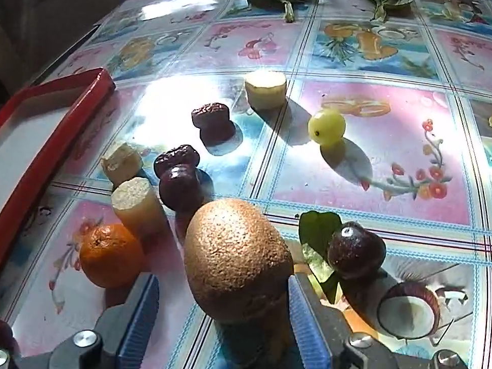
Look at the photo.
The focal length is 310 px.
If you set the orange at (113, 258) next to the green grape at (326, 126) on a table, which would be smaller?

the green grape

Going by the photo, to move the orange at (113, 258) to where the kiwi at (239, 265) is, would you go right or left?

right

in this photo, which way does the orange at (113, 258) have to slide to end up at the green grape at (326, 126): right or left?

right

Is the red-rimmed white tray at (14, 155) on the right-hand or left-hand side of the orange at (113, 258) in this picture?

left

